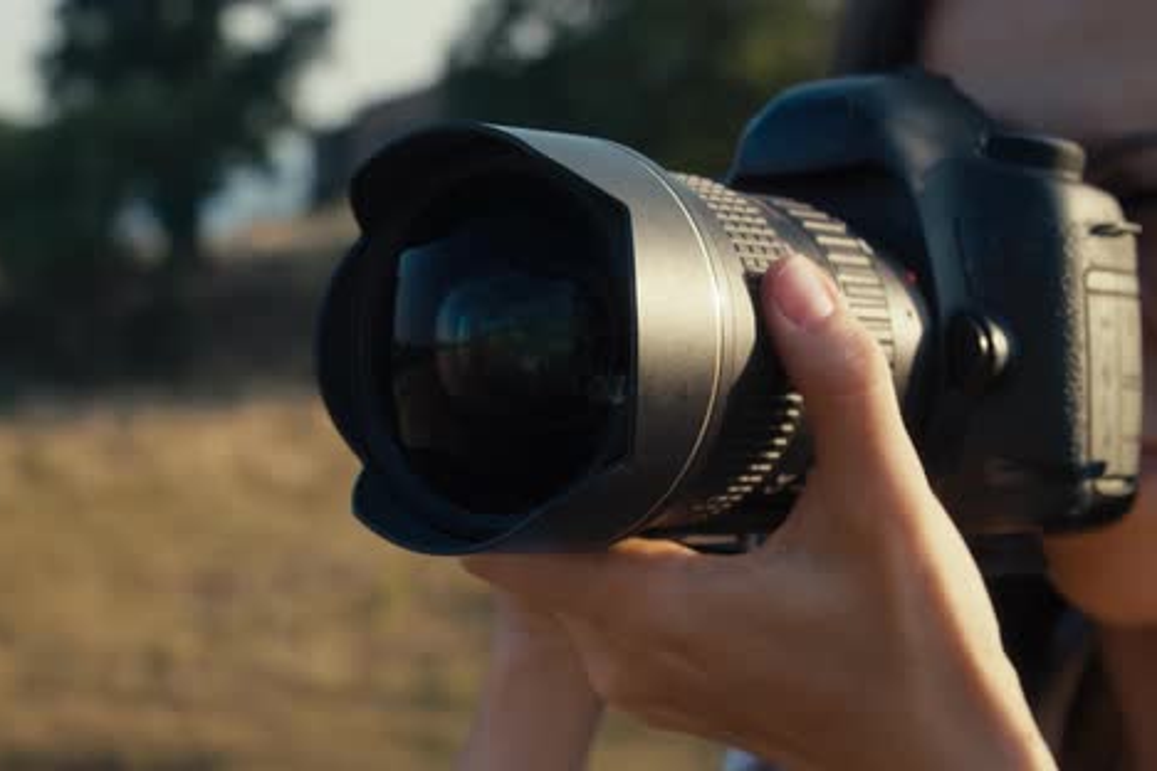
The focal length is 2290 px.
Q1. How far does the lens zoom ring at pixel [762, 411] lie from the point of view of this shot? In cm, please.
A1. 52.4 cm

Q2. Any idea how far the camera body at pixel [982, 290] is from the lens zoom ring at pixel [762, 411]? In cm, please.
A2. 9.2 cm

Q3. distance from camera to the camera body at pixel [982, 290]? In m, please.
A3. 0.583 m

